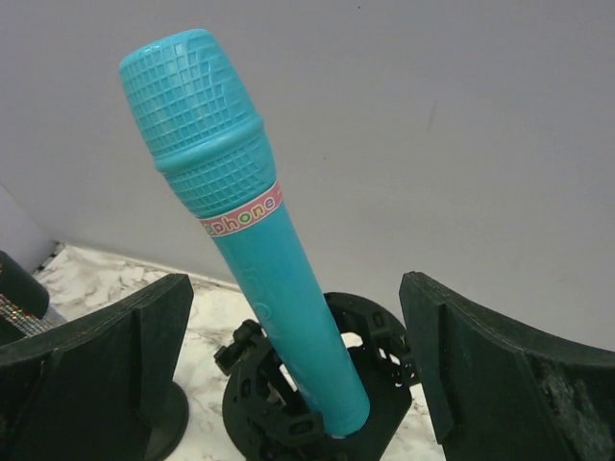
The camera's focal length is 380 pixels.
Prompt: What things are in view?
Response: There is a teal toy microphone, a black holder, a dark object at the left edge, a marble-patterned surface, a plain grey wall and two black gripper jaws.

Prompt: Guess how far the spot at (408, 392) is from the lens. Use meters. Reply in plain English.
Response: The depth is 0.203 meters.

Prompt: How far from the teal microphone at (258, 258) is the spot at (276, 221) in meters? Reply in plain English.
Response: Straight line: 0.016 meters.

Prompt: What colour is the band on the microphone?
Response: The band on the microphone is pink.

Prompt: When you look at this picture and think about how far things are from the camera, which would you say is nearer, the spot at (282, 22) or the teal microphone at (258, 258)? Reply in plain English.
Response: Should be the teal microphone at (258, 258).

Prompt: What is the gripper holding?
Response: The gripper isn't holding anything; its jaws are open.

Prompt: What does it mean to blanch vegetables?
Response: Boil briefly, then cool in iced water.

